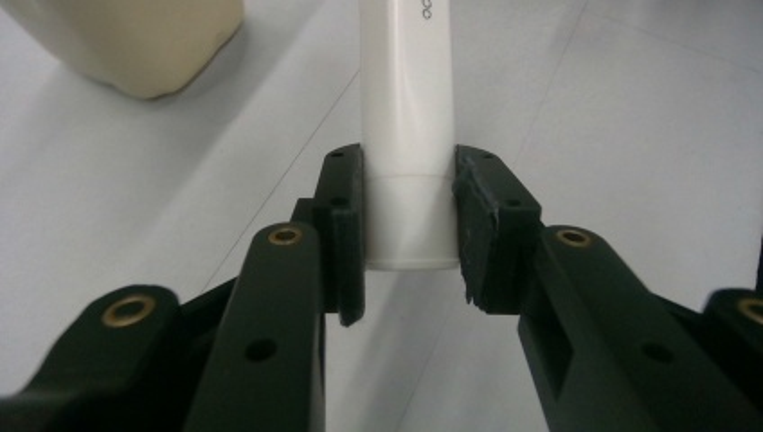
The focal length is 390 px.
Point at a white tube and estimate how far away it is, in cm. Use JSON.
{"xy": [405, 65], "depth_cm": 10.0}
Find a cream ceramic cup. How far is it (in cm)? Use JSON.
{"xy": [139, 44], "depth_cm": 15.8}
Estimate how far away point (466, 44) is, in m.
0.213
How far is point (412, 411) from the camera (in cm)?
14.2
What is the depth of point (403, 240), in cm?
9.7
